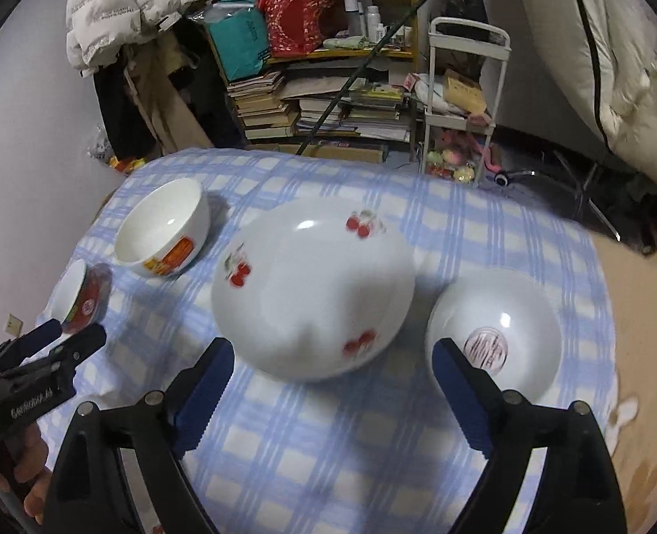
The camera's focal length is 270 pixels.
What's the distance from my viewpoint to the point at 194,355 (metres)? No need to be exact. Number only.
0.24
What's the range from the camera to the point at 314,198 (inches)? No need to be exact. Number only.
11
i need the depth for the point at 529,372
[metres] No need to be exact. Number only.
0.17
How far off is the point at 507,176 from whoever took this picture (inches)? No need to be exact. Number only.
31
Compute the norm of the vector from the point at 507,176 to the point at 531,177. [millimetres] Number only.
159
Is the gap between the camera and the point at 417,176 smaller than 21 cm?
no
